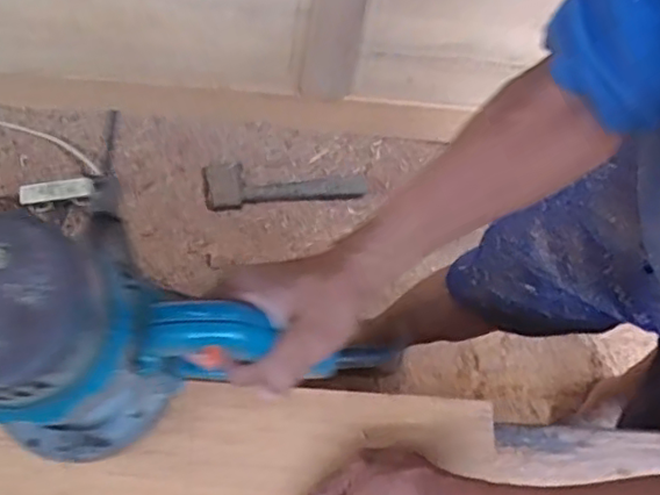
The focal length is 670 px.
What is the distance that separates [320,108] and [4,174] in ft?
2.12

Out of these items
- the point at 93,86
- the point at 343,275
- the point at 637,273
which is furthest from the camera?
the point at 93,86

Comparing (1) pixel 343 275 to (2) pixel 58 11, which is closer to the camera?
(1) pixel 343 275

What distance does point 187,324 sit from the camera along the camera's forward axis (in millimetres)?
415

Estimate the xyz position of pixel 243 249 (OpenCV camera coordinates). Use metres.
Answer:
(-0.171, 0.003, 1.307)

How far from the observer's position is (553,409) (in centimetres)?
121.5

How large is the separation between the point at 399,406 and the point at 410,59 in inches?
34.53

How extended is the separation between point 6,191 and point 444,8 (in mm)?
893

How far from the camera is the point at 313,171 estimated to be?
1.38 meters

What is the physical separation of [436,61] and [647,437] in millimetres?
858

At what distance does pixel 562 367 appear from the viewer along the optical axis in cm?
127.6

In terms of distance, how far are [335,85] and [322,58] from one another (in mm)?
68

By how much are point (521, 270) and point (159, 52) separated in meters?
0.83

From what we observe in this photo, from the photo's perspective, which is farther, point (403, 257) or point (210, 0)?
point (210, 0)

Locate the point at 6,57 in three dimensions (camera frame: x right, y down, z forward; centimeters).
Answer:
(-61.6, -36.1, 120.1)

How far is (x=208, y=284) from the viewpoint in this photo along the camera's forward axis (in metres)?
1.26

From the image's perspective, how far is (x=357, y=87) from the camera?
133.6 cm

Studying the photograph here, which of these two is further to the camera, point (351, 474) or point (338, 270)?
point (351, 474)

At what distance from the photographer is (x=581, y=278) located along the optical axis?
67.9 cm

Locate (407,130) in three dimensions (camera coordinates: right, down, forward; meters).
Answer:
(0.162, -0.248, 1.412)

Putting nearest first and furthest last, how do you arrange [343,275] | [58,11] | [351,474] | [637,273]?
1. [343,275]
2. [351,474]
3. [637,273]
4. [58,11]

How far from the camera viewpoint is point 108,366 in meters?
0.42

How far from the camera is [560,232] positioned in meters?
0.68
